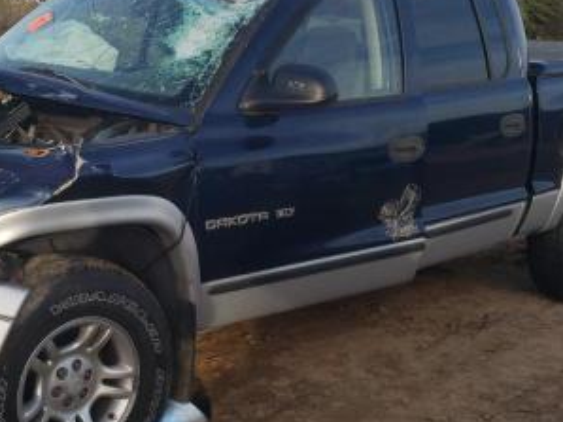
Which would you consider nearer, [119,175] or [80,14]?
[119,175]

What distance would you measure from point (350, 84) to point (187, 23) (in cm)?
76

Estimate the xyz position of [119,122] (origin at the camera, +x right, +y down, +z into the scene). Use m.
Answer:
(-0.58, -0.32, 3.28)

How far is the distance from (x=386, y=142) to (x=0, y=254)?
6.04 feet

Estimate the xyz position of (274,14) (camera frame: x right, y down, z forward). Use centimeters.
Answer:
(-3, -79, 378)

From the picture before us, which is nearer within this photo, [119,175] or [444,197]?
[119,175]

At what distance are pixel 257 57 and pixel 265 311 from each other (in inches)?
40.5

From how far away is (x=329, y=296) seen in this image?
4.06m

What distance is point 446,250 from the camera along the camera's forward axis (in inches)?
183

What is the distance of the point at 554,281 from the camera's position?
222 inches

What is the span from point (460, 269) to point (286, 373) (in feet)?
7.93

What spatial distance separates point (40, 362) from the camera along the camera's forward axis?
302cm

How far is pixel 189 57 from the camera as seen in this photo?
12.2 feet

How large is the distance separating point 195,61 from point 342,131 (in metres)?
0.69

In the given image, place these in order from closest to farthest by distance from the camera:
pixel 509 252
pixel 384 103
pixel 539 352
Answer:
pixel 384 103
pixel 539 352
pixel 509 252

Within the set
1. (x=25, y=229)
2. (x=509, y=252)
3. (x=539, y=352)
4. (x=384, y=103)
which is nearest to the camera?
(x=25, y=229)

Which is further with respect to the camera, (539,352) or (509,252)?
(509,252)

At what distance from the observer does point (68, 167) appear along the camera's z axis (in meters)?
2.99

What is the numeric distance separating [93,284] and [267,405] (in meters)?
1.28

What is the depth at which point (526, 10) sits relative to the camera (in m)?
31.4

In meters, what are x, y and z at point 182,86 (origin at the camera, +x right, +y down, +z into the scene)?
(-0.39, -0.49, 3.60)

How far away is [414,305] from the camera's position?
5.57 meters

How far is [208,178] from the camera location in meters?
3.44
